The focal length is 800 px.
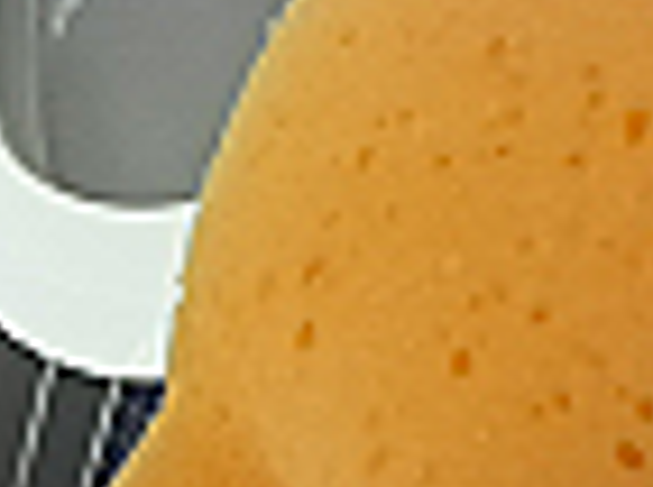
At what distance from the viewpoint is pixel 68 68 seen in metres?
0.533

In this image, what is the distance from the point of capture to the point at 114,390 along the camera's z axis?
45.54 inches

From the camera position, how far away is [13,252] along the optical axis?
443 mm

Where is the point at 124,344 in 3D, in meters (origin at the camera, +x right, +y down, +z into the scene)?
(-0.098, 0.049, 0.387)

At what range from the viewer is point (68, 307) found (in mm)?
410

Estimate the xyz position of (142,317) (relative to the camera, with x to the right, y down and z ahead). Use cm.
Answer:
(-8.9, 3.6, 38.7)

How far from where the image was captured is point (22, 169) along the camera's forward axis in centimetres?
46.5

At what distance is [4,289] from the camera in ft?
1.436

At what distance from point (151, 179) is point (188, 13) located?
12.0 centimetres

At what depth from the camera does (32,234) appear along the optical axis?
44.0cm

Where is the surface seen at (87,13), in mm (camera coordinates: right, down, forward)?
(-157, -150, 534)

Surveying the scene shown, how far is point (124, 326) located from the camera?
391mm

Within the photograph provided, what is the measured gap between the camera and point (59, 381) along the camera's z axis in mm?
1100
